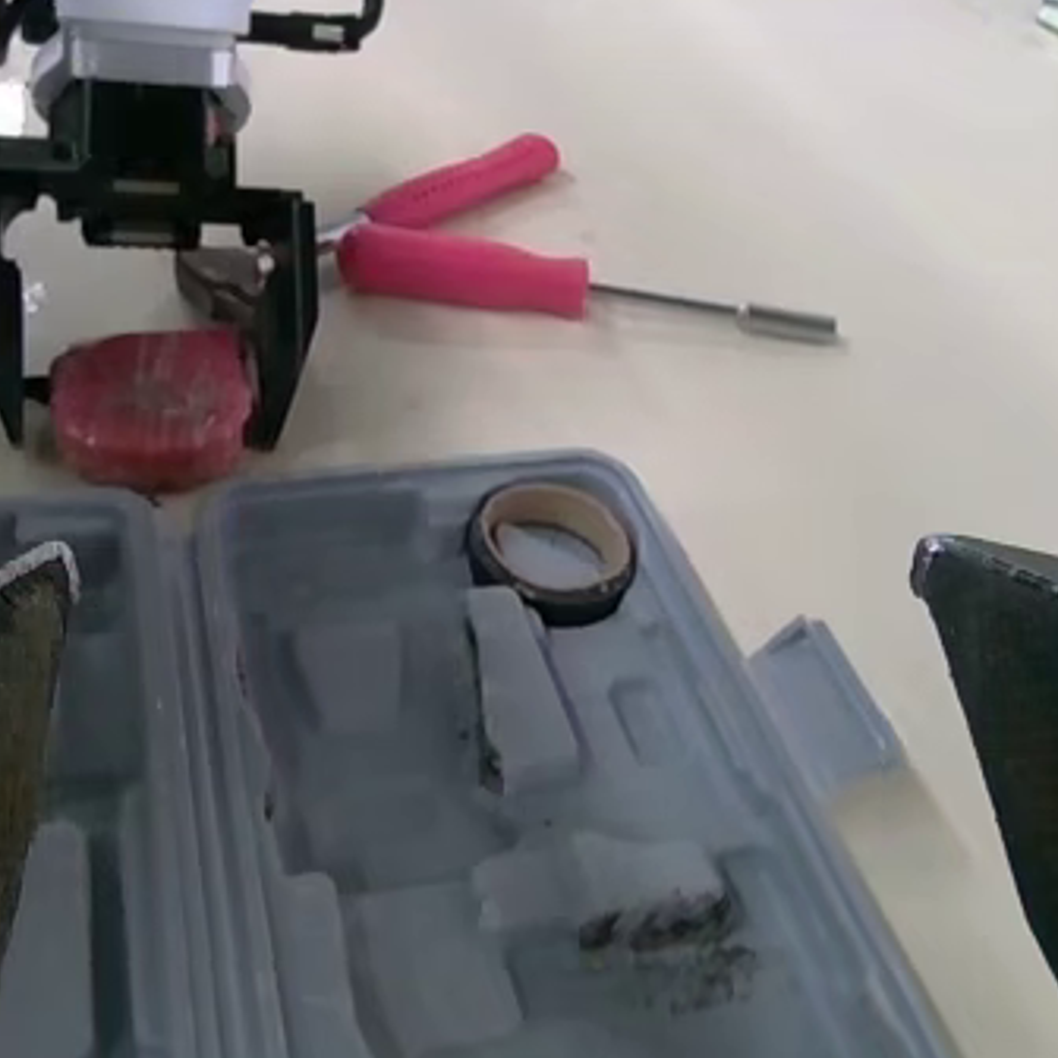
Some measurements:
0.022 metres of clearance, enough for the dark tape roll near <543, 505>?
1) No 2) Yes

1

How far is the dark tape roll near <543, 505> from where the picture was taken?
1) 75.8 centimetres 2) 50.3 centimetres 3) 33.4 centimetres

3

